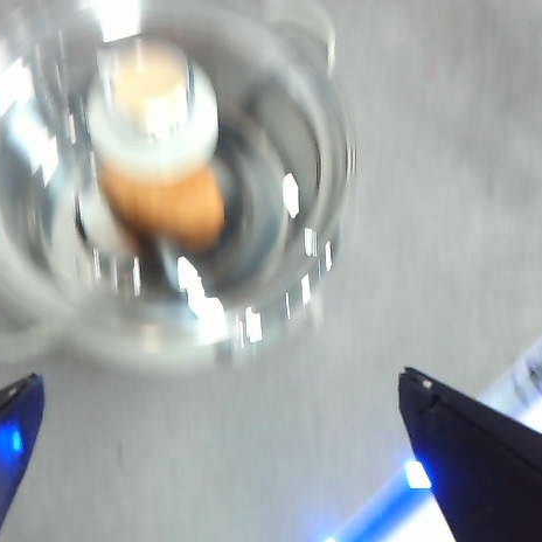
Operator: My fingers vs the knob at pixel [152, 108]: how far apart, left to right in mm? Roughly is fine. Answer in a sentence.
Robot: The side-to-side move that centers the gripper on the knob at pixel [152, 108] is 35 millimetres to the left.
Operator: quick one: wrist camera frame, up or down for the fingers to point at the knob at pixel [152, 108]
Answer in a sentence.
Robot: Aiming the end effector at the knob at pixel [152, 108] requires, in the camera image, a move up.
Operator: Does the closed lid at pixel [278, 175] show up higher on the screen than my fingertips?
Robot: Yes.
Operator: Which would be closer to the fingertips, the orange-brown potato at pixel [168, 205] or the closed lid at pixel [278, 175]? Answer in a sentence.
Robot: Weighing the orange-brown potato at pixel [168, 205] against the closed lid at pixel [278, 175], the one closer to the hand is the orange-brown potato.
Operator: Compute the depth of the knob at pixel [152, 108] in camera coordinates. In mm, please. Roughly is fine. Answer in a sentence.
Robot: The knob at pixel [152, 108] sits 261 millimetres from the camera.
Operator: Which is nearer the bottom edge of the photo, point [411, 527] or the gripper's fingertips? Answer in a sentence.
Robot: Point [411, 527] is nearer the bottom of the photo than the gripper's fingertips.
